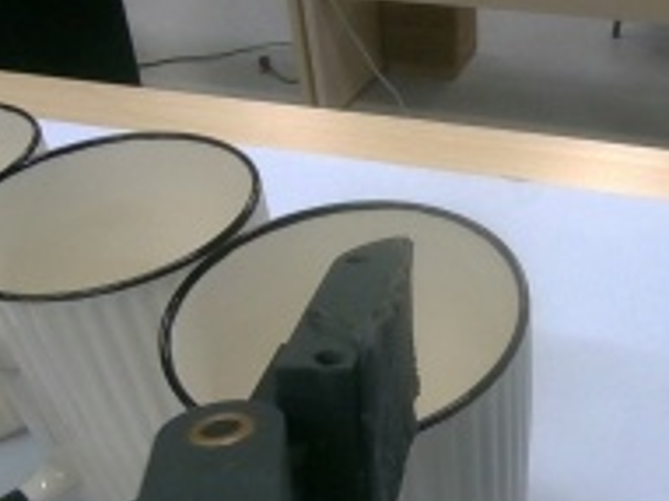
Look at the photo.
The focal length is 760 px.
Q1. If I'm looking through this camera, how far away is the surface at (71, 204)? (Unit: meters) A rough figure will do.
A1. Estimated at 0.27m.

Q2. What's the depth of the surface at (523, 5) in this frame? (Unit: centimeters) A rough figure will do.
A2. I'd estimate 159cm.

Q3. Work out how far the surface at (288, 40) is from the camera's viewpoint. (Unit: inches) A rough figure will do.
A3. Looks like 98in.

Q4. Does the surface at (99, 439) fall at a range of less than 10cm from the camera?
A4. no

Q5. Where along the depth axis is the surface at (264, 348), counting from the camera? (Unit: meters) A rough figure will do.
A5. 0.22m or so.

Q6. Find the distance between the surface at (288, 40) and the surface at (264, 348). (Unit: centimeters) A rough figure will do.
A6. That's roughly 237cm.

